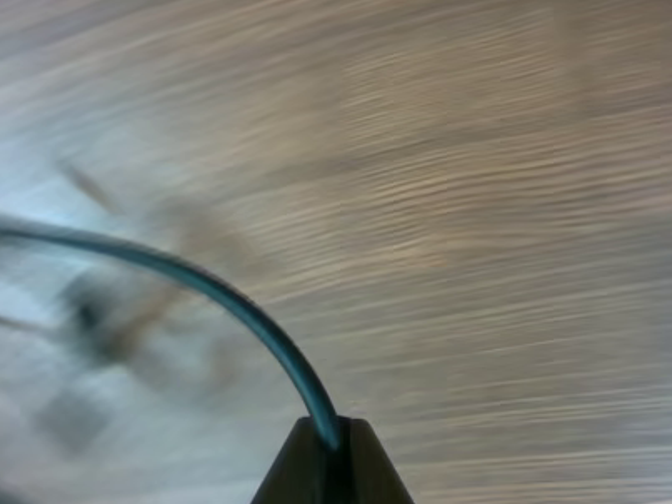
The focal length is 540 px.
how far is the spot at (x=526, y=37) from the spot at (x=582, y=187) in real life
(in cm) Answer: Around 6.9 cm.
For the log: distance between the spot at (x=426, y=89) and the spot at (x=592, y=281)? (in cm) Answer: Estimated: 11.0 cm.
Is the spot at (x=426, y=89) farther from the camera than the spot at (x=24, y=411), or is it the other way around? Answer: The spot at (x=24, y=411) is further away.
